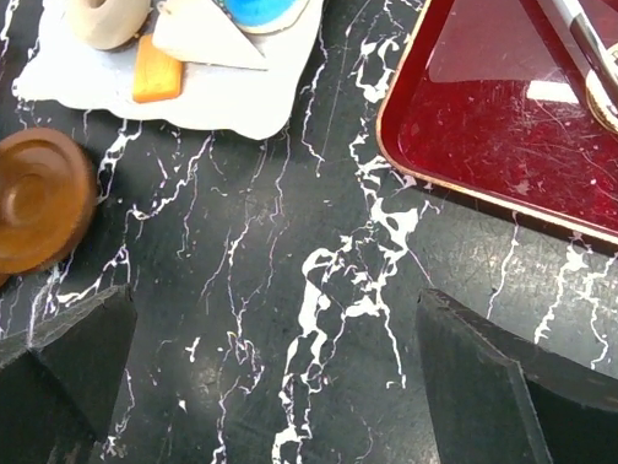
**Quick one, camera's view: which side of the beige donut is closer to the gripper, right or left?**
Right.

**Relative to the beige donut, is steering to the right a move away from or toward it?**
Away from.

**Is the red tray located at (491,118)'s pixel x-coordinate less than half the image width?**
No.

